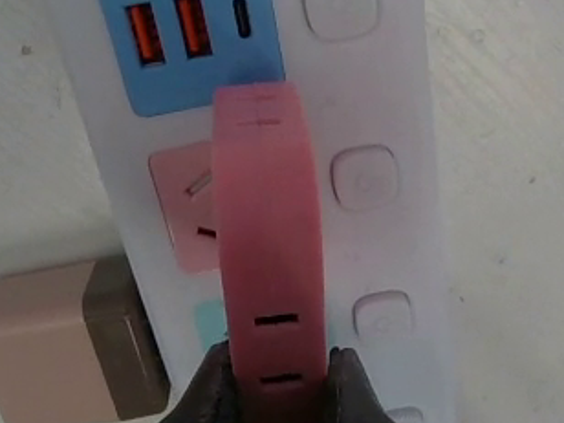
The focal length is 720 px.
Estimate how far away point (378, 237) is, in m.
0.17
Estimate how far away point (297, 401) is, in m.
0.13
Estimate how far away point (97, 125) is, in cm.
14.4
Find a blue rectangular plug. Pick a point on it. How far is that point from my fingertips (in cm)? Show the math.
Where the fingertips would meet: at (294, 358), depth ≈ 14.8 cm
Blue rectangular plug: at (185, 4), depth ≈ 13.5 cm
Ahead = object depth − fingertip depth = 13.5 − 14.8 = -1.3 cm
Right of the fingertips ≈ -2.0 cm
Down from the fingertips ≈ -6.9 cm
Total distance = √(ahead² + right² + down²) = √((-1.3)² + (-2.0)² + (-6.9)²) = 7.3 cm
